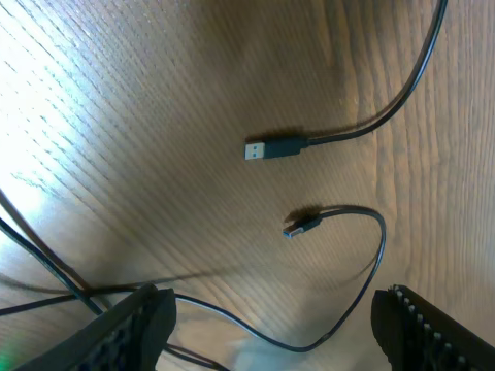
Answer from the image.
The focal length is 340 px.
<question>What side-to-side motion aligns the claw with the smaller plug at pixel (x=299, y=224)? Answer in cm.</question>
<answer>From here, 2.1 cm right.</answer>
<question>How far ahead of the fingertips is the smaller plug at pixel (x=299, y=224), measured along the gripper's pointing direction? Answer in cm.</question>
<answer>It's 17.3 cm.</answer>
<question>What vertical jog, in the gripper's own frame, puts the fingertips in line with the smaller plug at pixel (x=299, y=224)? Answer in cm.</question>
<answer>The gripper should go 8.3 cm down.</answer>
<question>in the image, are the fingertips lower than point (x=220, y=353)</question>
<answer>No.</answer>
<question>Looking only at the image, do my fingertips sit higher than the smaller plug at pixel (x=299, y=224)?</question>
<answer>No.</answer>
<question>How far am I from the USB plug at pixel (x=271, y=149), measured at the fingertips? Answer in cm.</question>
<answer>14.5 cm away.</answer>
